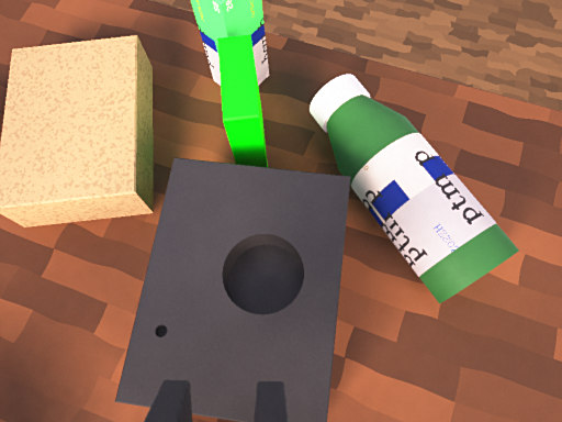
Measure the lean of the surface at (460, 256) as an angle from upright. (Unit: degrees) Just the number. 65
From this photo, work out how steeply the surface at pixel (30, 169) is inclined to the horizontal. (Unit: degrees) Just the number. 0
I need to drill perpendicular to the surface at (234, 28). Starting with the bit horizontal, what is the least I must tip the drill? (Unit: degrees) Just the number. 0
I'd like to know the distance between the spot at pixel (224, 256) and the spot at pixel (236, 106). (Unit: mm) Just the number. 65
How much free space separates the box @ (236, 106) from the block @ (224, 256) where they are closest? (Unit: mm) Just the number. 14
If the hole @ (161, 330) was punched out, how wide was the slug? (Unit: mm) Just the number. 5
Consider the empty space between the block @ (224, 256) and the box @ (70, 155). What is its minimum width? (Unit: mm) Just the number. 23
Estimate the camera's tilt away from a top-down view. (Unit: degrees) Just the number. 20
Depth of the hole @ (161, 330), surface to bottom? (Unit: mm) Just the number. 4
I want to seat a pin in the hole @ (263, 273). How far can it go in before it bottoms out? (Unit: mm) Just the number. 16
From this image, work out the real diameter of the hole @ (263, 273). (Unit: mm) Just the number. 33
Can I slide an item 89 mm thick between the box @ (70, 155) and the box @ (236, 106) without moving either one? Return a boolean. False
